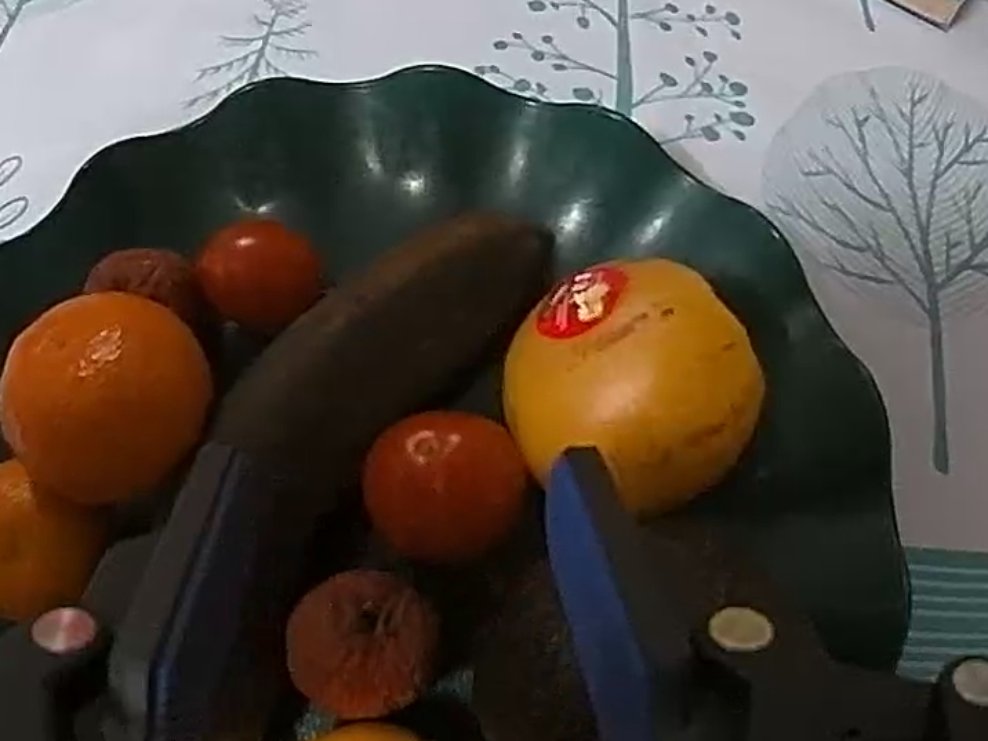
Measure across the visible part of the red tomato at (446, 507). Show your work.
Actual size ≈ 3.1 cm
Opposite edges: (446, 410), (446, 565)
Size in the image = 565 − 410 = 155 px
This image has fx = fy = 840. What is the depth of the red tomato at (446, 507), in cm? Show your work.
Depth = focal length × actual size ÷ size in the image = 840 × 3.1 ÷ 155 = 16.8 cm
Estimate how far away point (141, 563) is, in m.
0.09
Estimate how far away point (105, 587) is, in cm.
9.0
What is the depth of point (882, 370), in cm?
18.9
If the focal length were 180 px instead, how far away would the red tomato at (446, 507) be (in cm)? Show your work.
Depth = focal length × actual size ÷ size in the image = 180 × 3.1 ÷ 155 = 3.6 cm
